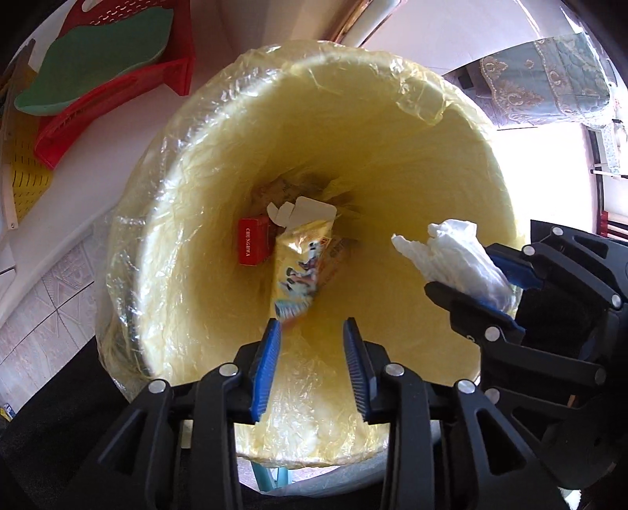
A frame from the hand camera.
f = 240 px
Query: How far is the white opened carton at (302, 212) from where the picture was taken in millimetres? Digits only.
Result: 313
Query: Need depth of the crumpled white tissue at (454, 255) from the camera. Give it in millimetres. Digits only.
Result: 97
Query: Which is nearest the camera out of the yellow plastic bag at (391, 164) and the red box at (253, 243)?
Result: yellow plastic bag
Query: Tell which is farther away: the point at (390, 317) or the point at (348, 416).
Result: point at (390, 317)
Query: The crumpled white tissue at (454, 255) from the red box at (253, 243), distance in millimetres? Digits only.
Result: 225
Query: distance camera the point at (236, 165)
Give it in millimetres. Digits only.
Result: 120
Query: Distance from the point at (163, 301) to the white opened carton at (302, 212) in millimetres? Digits only.
Result: 244
Query: Is the point at (402, 293) farther from the camera than the point at (163, 301)? True or false?
Result: true
